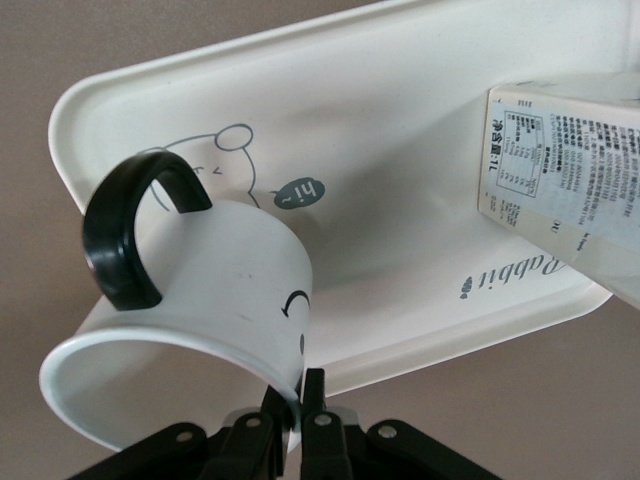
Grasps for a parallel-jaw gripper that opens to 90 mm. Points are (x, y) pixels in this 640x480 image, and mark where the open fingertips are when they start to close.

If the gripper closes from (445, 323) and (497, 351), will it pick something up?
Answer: Yes

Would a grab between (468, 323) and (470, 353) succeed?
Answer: Yes

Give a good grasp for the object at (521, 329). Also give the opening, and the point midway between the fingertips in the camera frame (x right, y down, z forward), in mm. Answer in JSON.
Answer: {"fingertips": [[459, 316], [466, 362]], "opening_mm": 45, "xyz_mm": [100, 69, 277]}

